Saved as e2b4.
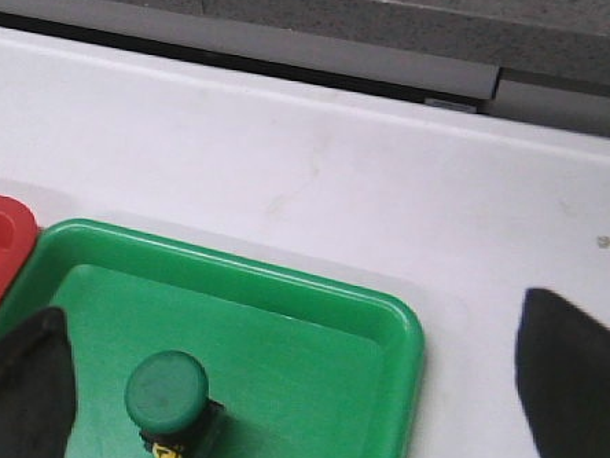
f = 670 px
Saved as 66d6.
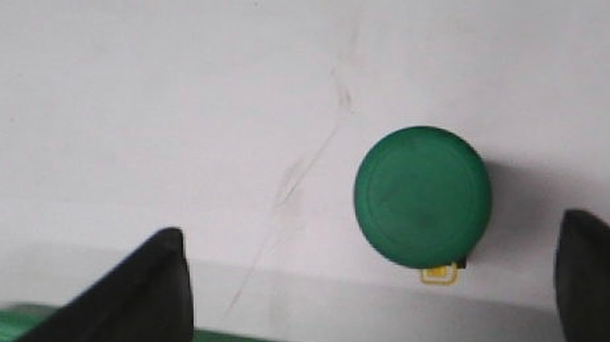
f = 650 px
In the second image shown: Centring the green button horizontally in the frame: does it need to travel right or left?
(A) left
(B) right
A
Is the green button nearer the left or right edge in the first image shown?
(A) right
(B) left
B
